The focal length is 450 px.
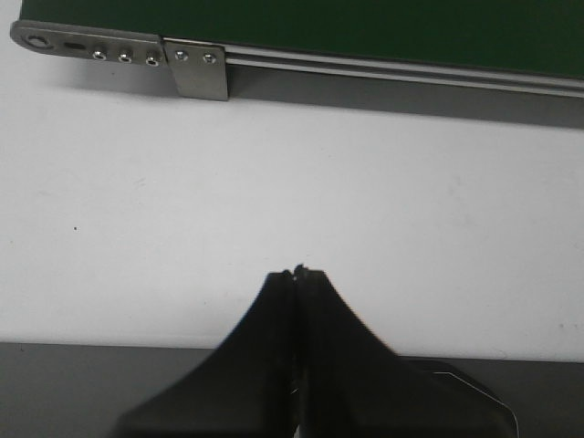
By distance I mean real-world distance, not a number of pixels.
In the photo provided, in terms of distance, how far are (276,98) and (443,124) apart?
125mm

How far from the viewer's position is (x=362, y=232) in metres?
0.31

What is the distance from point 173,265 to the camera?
0.29 metres

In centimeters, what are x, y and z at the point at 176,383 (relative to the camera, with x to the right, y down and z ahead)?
(-1.8, 2.8, 6.9)

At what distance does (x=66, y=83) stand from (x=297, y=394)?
283mm

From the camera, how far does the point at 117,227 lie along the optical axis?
0.29m

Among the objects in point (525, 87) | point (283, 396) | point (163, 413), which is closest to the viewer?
point (163, 413)

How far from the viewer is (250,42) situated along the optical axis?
253 millimetres

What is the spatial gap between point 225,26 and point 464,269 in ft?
0.72

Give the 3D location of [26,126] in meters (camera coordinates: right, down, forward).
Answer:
(-0.177, -0.048, 0.300)

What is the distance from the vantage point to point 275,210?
30.5 cm

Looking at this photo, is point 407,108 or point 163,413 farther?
point 407,108

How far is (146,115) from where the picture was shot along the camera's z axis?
0.31 metres

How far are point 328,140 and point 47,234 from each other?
195 mm

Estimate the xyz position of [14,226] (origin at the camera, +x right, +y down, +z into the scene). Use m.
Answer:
(-0.176, 0.018, 0.285)

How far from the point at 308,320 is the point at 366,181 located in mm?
231

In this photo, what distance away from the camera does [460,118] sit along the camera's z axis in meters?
0.34

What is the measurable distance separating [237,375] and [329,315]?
0.090 feet

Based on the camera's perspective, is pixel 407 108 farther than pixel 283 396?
Yes

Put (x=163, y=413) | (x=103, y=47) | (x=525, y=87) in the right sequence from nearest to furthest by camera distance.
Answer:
(x=163, y=413), (x=103, y=47), (x=525, y=87)

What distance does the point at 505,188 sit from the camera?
326mm

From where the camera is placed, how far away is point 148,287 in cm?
28.6
